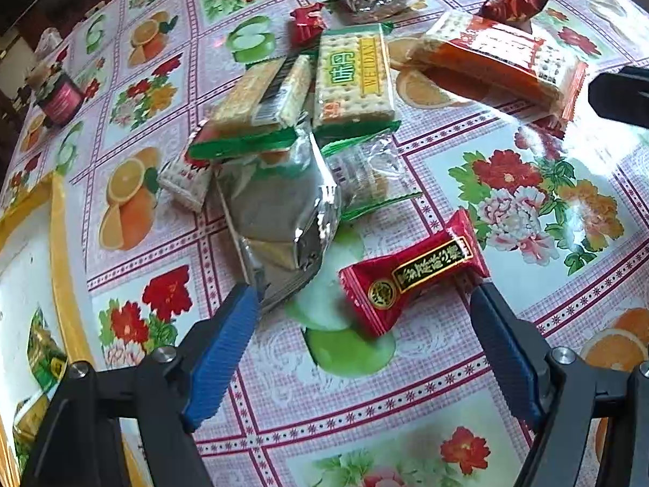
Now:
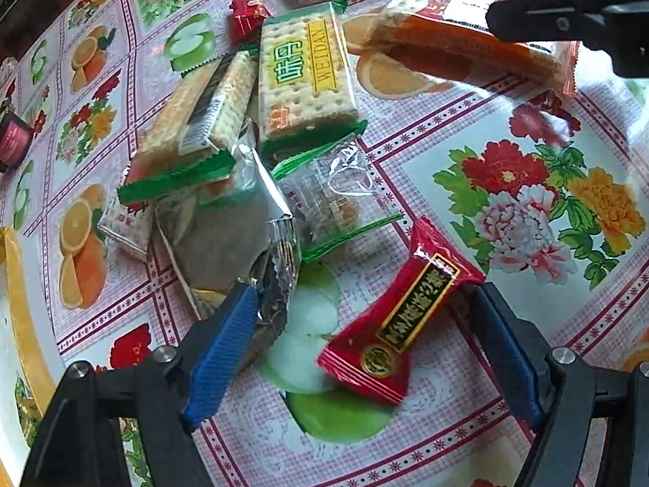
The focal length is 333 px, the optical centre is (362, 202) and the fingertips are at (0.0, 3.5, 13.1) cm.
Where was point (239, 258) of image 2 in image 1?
[288, 215]
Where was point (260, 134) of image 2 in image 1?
[314, 120]
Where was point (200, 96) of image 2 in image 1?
[269, 84]
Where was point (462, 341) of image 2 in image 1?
[458, 300]
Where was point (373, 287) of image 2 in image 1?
[391, 248]
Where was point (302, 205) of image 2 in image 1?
[344, 178]
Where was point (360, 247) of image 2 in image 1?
[384, 216]
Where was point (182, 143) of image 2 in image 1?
[255, 117]
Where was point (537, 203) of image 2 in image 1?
[530, 201]
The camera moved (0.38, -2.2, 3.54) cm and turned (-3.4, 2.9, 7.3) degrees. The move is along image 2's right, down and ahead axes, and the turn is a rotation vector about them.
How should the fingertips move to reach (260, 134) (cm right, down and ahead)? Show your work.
Same point in image 1: (314, 120)
Lens distortion: small
Without the rotation = (314, 120) rotated by (3.4, -2.9, -7.3) degrees = (284, 106)
Shift in y = 106 - 134 = -28 px
Pixels from centre = 106 - 202 = -96 px
Depth = (focal length · move down - pixels from centre · move ahead) / shift = (333 · (-2.2) - (-96) · 3.54) / (-28) = (-732.6 - (-339.84)) / (-28) = -392.76 / (-28) = 14.0 cm
Right of the camera ≈ -4.5 cm
Down from the camera ≈ -3.0 cm
From the fingertips = (right, down, depth) - fingertips = (-4.5, -3.0, 14.0) - (0.0, 3.5, 13.1) = (-4.5, -6.5, 0.9) cm
If I closed now, would that point be between the fingertips? no
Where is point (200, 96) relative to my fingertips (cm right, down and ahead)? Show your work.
Same point in image 1: (269, 84)
Lens distortion: too large to triangulate
Estimated depth ≈ 14.2 cm
Right of the camera ≈ -7.9 cm
Down from the camera ≈ -5.2 cm
From the fingertips = (right, down, depth) - fingertips = (-7.9, -5.2, 14.2) - (0.0, 3.5, 13.1) = (-7.9, -8.7, 1.1) cm
If I closed now, would that point be between the fingertips? no
